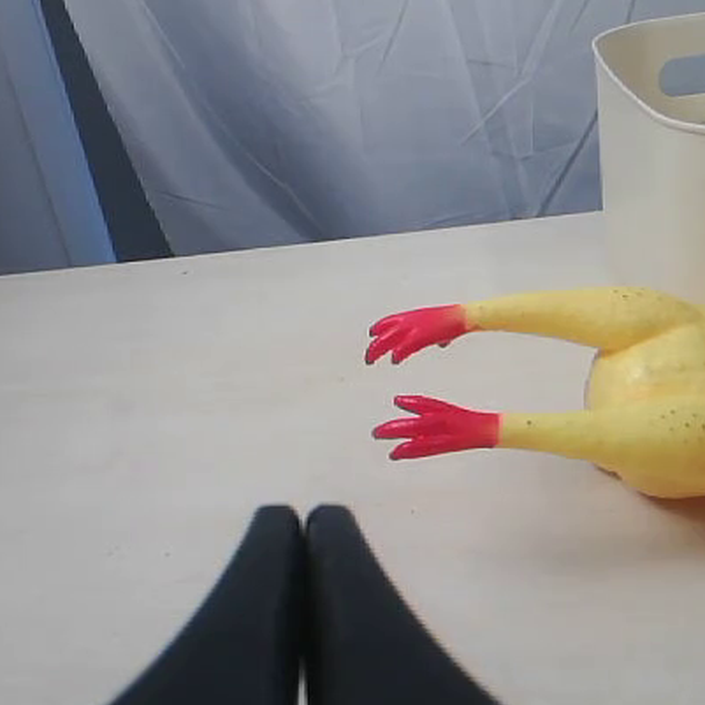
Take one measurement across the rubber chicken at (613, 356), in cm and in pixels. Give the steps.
Actual size ≈ 8.0 cm
Opposite edges: (613, 289), (613, 473)
Size in the image = 473 − 289 = 184 px
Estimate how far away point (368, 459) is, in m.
0.447
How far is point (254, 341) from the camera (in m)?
0.575
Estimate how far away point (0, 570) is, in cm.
41.6
